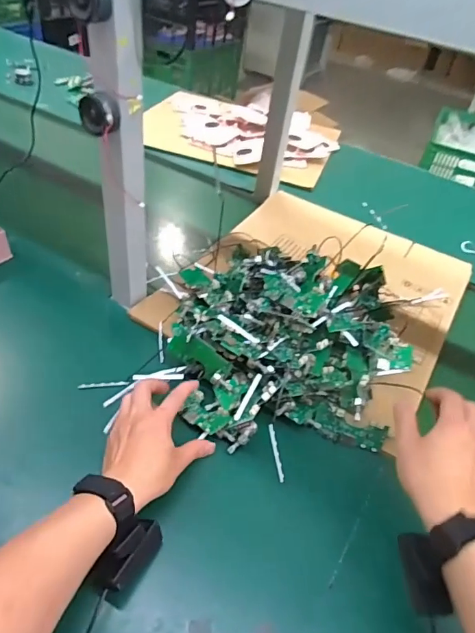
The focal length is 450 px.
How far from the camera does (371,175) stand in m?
1.403

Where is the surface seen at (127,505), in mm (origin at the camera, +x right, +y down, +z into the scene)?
(-101, 174, 397)

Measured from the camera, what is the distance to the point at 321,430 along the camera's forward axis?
55.6 cm

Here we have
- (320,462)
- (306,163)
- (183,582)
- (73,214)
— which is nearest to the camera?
(183,582)

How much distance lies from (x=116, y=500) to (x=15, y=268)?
0.513m

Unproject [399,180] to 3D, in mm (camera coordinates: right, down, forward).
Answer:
(456, -380, 1348)

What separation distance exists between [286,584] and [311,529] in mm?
63

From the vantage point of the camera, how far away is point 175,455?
46.5cm

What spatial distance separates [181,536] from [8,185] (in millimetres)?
683

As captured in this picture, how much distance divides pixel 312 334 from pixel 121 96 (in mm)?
351

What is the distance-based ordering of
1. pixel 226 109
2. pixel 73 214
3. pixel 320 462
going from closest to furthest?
pixel 320 462
pixel 73 214
pixel 226 109

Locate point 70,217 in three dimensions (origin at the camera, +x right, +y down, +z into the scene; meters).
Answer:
(-0.303, -0.176, 0.826)

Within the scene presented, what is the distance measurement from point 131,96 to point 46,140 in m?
0.496

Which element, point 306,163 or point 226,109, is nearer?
point 306,163

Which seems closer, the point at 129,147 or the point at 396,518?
the point at 396,518

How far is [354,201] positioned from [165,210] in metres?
0.679

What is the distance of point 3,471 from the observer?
103.6 centimetres

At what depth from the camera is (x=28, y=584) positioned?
31.4 centimetres

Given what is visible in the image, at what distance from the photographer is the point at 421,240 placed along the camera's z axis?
135.8 cm

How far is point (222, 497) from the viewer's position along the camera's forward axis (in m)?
0.486

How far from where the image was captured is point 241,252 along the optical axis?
2.582ft

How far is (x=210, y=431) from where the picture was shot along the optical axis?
0.521 meters

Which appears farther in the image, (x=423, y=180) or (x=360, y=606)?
(x=423, y=180)
